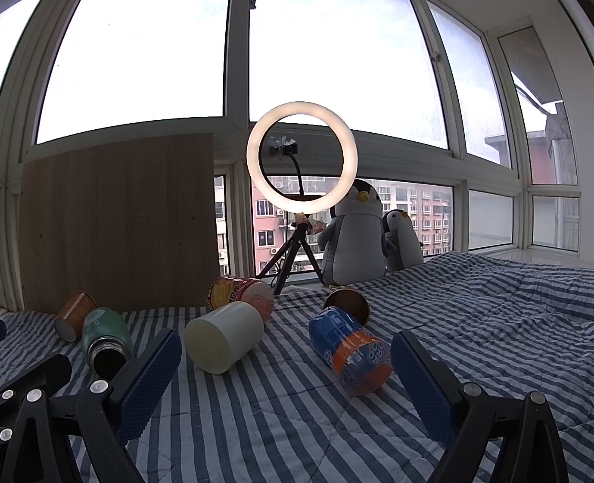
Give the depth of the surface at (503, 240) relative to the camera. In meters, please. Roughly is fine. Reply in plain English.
The distance from the camera to the surface at (503, 240) is 1.23 m.
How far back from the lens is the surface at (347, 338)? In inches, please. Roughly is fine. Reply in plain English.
The surface at (347, 338) appears at a camera distance of 11 in.
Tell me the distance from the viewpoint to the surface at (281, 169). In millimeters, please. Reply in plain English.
From the viewpoint of this photo, the surface at (281, 169) is 647 mm away.
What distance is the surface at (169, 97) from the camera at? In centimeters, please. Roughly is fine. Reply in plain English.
Relative to the camera, the surface at (169, 97) sits at a depth of 59 cm.
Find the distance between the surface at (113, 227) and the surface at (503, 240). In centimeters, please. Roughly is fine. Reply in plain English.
In the real scene, the surface at (113, 227) and the surface at (503, 240) are separated by 180 cm, point to point.
